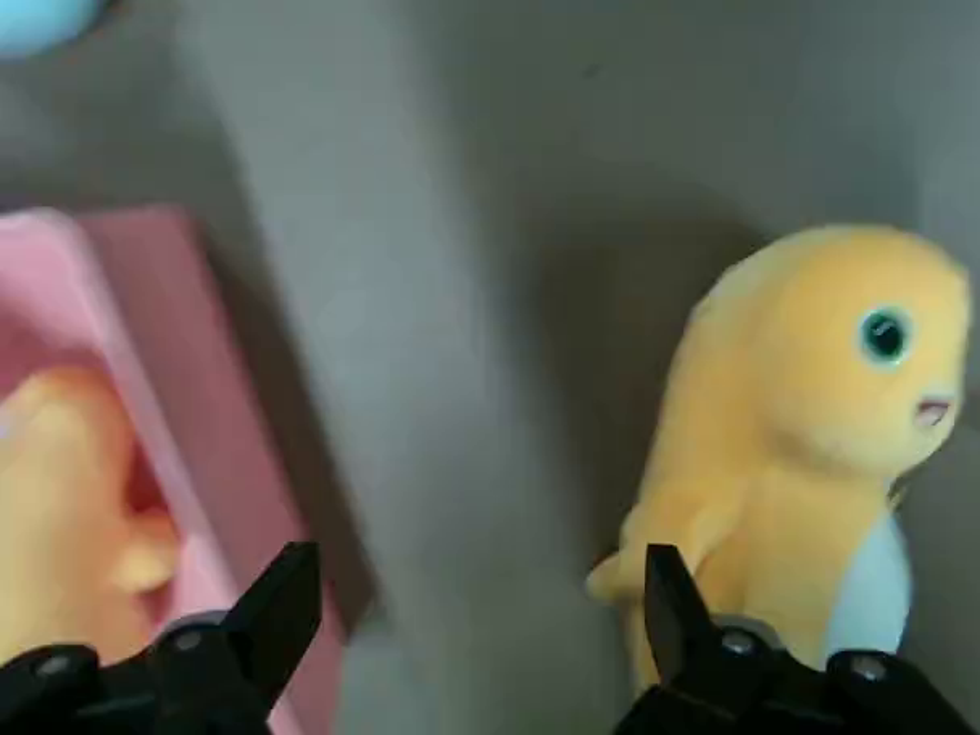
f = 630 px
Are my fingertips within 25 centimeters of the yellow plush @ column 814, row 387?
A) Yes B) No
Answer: A)
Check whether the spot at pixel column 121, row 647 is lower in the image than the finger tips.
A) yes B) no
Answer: A)
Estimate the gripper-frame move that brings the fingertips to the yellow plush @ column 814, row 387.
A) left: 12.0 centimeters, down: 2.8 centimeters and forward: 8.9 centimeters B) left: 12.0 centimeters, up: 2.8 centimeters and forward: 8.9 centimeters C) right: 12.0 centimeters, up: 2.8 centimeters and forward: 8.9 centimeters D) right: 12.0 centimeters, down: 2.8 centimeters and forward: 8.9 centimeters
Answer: C)
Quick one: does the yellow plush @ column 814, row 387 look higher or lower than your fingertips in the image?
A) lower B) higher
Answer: B)
